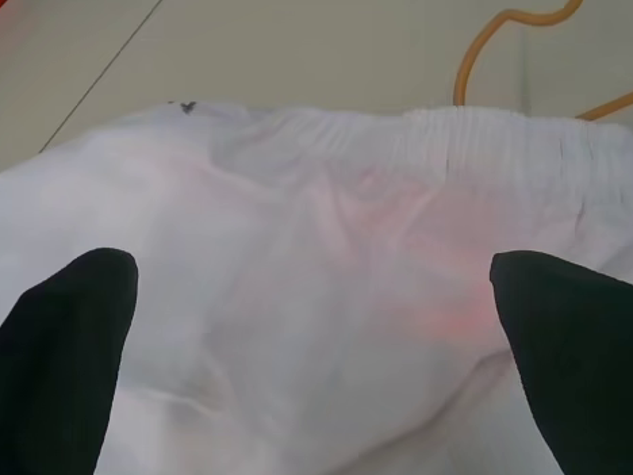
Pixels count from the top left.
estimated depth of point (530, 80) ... 9.7 inches
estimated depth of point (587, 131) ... 8.4 inches
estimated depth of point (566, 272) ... 3.5 inches
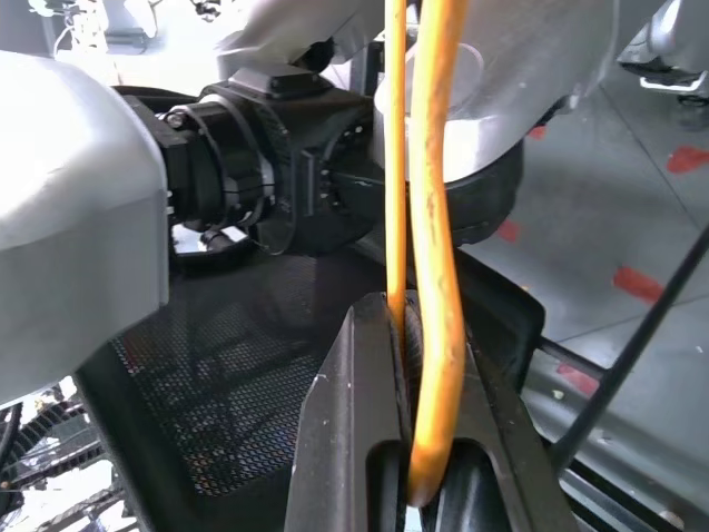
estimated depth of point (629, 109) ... 26.4 inches
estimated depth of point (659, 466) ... 31.3 inches
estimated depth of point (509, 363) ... 19.4 inches
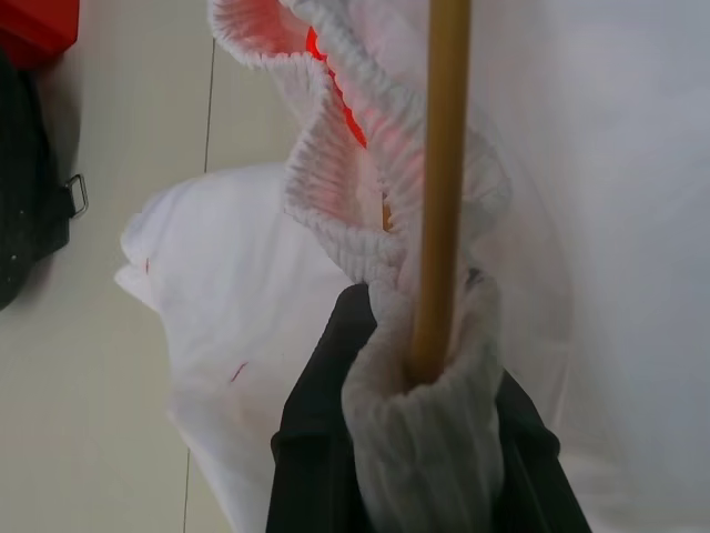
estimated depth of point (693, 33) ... 5.1 inches
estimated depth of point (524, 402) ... 2.8 inches
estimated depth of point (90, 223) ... 13.1 inches
